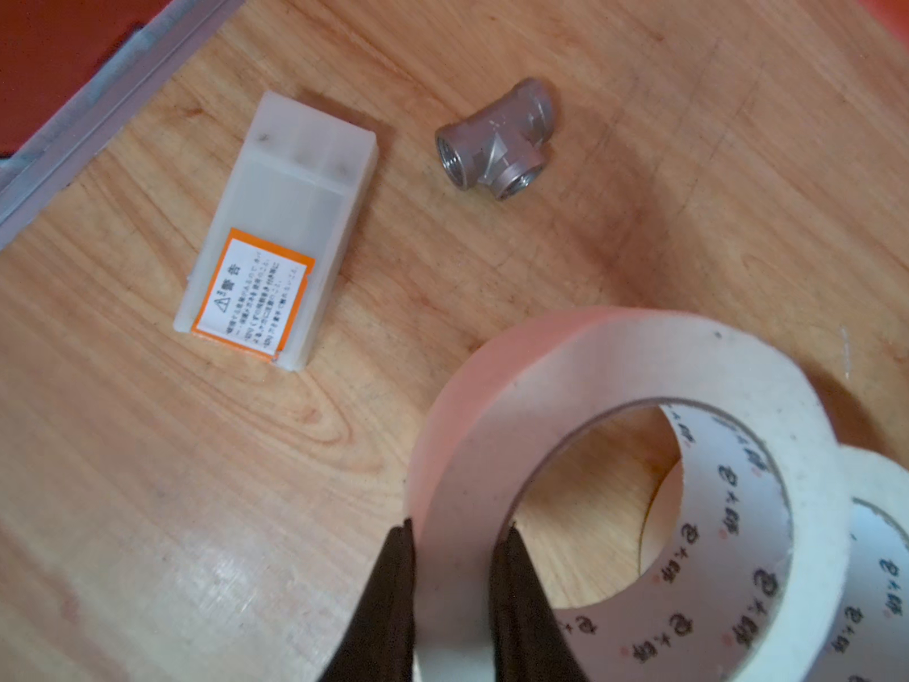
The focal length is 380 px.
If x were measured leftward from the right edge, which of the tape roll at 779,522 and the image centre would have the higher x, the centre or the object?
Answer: The centre
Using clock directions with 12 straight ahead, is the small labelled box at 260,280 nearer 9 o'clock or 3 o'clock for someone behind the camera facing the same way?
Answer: 9 o'clock
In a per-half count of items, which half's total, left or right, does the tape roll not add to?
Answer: Left
